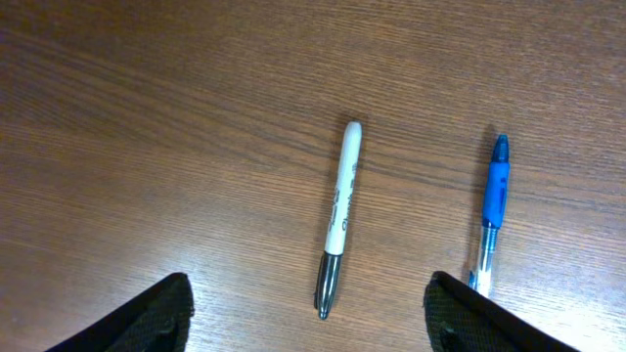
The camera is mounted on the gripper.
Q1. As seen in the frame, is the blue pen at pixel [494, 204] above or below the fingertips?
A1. above

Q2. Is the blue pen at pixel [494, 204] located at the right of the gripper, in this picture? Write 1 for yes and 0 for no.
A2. 1

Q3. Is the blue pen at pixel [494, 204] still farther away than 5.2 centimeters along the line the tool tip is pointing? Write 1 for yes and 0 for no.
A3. 1

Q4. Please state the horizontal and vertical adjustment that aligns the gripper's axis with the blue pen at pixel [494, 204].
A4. 11.1 centimeters to the right, 2.8 centimeters down

